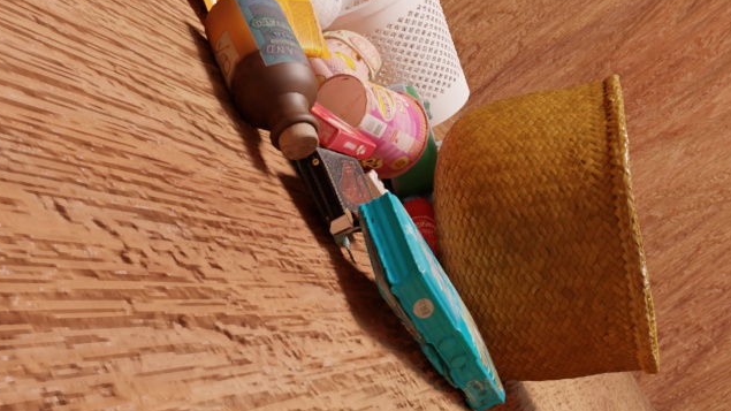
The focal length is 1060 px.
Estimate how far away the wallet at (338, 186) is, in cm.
87.6
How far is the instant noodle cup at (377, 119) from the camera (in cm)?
108.3
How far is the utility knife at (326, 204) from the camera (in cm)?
87.7
